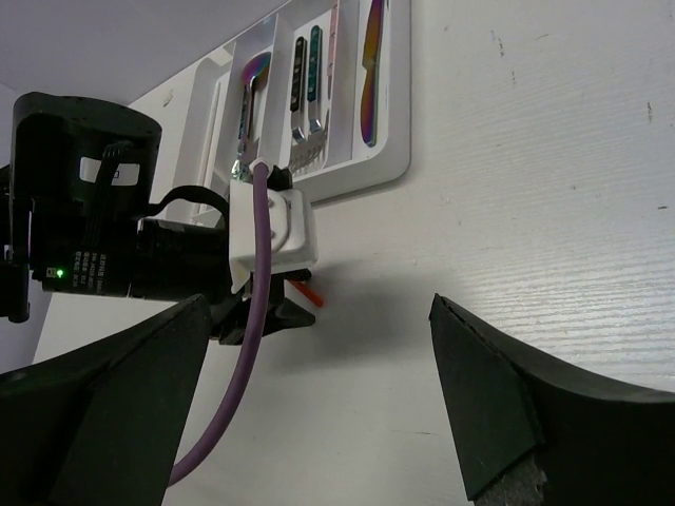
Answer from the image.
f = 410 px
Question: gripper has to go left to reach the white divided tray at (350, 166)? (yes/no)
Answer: No

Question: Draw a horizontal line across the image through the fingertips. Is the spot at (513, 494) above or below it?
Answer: Below

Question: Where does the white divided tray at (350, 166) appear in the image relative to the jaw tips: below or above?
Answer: Above

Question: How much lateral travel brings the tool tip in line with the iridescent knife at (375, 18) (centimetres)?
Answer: Right by 4.5 cm

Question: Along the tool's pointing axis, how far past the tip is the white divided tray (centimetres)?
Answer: Approx. 19.8 cm

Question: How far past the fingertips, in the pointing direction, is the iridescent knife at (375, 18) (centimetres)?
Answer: Approx. 39.9 cm

